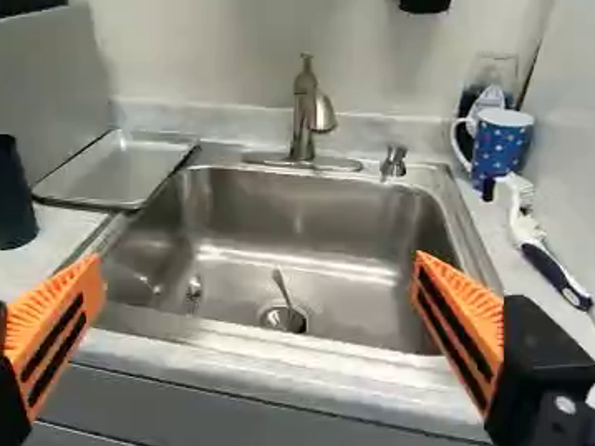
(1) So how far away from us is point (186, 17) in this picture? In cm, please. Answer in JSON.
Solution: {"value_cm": 80.2}
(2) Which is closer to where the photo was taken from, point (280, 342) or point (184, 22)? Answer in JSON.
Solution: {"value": "point (280, 342)"}
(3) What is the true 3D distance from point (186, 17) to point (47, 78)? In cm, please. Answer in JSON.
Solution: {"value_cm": 32.3}
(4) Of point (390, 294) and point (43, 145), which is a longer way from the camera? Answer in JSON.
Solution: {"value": "point (390, 294)"}
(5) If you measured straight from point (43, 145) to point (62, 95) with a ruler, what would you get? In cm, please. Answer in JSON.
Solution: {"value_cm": 11.1}
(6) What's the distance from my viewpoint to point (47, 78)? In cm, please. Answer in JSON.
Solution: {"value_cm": 66.6}
